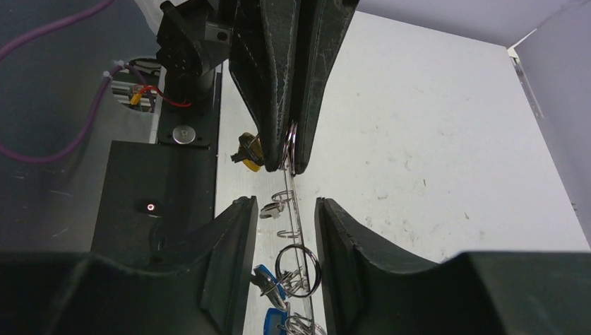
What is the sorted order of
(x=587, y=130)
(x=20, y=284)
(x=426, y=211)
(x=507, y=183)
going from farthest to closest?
(x=587, y=130)
(x=507, y=183)
(x=426, y=211)
(x=20, y=284)

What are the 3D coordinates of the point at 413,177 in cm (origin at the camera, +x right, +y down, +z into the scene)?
(20.0, 1.7, 52.2)

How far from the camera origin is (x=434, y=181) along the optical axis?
0.532 meters

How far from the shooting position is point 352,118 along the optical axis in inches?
20.93

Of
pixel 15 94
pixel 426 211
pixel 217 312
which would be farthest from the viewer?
pixel 426 211

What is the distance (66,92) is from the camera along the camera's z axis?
1.299 feet

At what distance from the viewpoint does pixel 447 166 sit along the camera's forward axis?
55.6cm

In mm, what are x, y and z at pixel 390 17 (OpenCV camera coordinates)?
(219, -344, 699)

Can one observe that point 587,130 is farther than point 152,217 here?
Yes

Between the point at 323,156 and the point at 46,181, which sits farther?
the point at 323,156

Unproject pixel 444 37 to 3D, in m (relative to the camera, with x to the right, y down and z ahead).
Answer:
(0.350, -0.304, 0.717)

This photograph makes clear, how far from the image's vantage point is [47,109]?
38.0cm

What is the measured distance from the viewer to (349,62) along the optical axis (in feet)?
1.917

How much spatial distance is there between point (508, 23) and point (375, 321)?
0.920m

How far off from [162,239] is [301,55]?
1.004 ft

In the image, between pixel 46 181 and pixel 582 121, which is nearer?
pixel 46 181

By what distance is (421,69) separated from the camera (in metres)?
0.644

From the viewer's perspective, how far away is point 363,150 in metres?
0.512

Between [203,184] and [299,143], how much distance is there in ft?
0.963

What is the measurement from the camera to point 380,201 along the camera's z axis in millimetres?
482

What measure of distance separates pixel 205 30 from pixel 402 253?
322mm

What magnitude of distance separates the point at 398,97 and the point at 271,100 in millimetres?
508

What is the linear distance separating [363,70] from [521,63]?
502 millimetres
